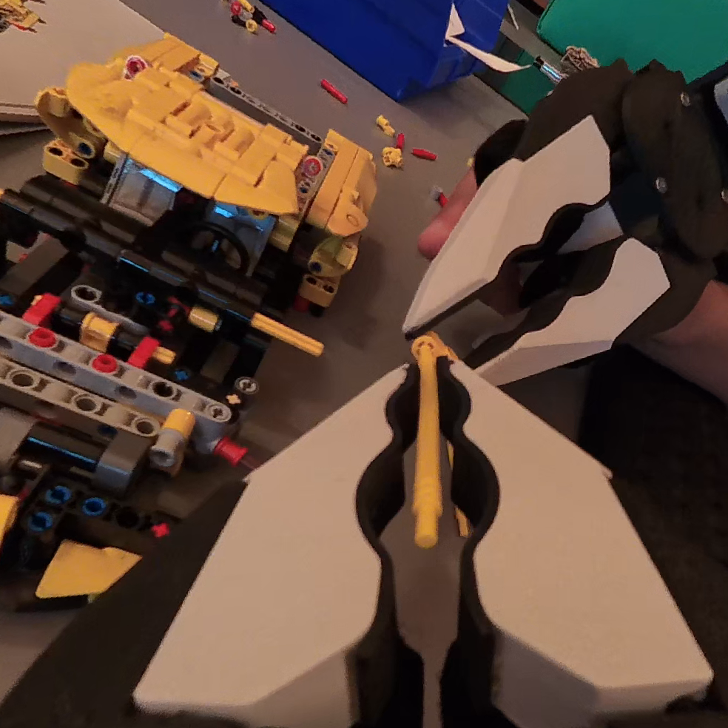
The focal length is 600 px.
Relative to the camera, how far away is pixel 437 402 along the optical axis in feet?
0.42

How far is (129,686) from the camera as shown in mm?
66

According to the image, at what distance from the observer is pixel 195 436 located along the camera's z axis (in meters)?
0.18

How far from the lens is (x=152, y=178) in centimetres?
22.5

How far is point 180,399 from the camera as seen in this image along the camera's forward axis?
0.18 meters

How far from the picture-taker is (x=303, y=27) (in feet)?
1.82

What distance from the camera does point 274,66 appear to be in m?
0.47

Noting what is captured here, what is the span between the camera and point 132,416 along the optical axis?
17.8 cm

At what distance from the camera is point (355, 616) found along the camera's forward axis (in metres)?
0.07
